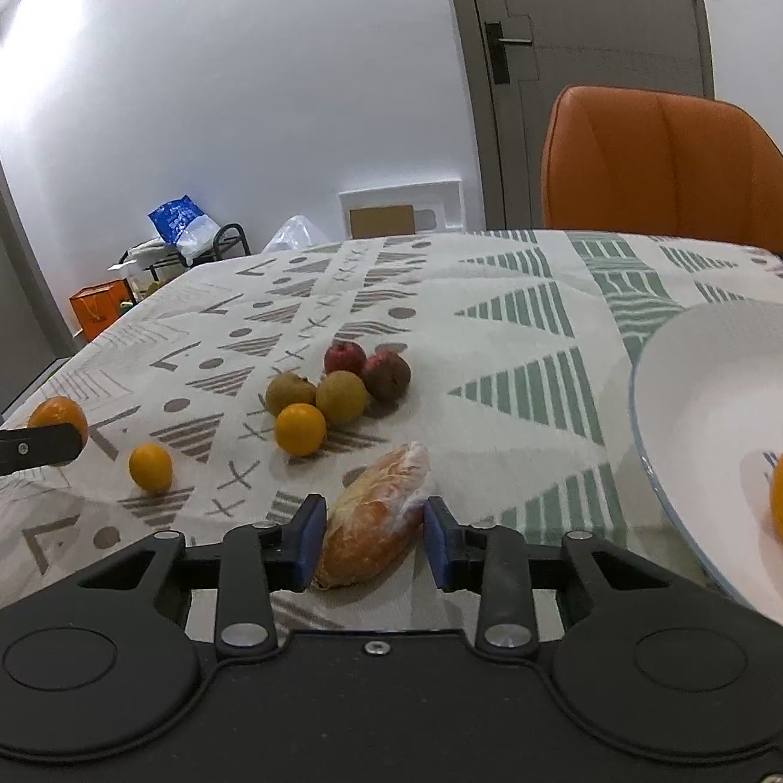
Looking at this photo directly, which side of the picture is the white plate at (724, 382) on, right or left?
[A] left
[B] right
=> [B] right
To hold on to the white plate at (724, 382) for as long as possible while panning, which way should the camera go, left or right?
[A] right
[B] left
=> [A] right
